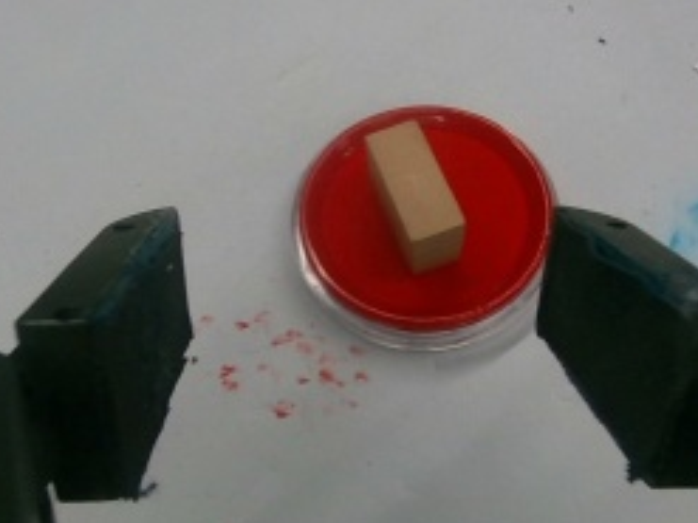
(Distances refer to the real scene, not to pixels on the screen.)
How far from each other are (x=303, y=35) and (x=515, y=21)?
7.9 centimetres

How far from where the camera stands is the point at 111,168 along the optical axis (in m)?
0.22

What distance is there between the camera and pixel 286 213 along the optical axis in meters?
0.21

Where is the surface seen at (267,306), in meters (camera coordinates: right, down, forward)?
(-0.026, 0.014, 0.193)

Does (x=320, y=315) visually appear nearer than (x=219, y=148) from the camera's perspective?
Yes

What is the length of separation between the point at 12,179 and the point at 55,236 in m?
0.03

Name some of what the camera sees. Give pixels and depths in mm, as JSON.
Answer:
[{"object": "block", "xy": [413, 199], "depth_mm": 161}, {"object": "dish", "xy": [498, 190], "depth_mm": 189}]

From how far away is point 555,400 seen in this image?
0.17 meters

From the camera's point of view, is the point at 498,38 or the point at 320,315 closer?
the point at 320,315

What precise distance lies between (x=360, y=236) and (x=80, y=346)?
0.12 m

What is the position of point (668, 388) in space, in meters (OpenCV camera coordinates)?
(0.042, 0.017, 0.080)

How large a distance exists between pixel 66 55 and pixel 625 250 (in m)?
0.23

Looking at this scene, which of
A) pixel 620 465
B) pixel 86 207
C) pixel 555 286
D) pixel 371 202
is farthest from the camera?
pixel 86 207

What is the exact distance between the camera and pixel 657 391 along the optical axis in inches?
3.24

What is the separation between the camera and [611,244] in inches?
3.71

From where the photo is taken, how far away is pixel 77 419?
0.247 ft

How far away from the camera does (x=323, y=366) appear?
18.3cm

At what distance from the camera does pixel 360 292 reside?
0.18 metres
